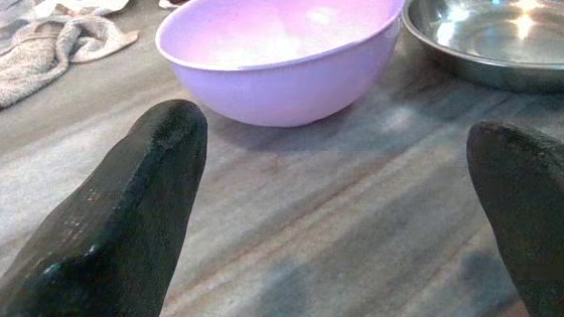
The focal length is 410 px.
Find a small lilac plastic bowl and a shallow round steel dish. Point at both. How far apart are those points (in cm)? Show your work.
Small lilac plastic bowl: at (285, 41), depth ≈ 29.3 cm
Shallow round steel dish: at (522, 27), depth ≈ 28.2 cm
Difference across the image ≈ 16.7 cm
Depth difference = 29.3 - 28.2 = 1.1 cm
Straight-line distance = √(difference across the image² + depth difference²) = √(16.7² + 1.1²) = 16.7 cm
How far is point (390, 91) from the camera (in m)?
0.25
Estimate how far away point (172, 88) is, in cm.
29.9
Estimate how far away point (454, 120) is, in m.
0.22
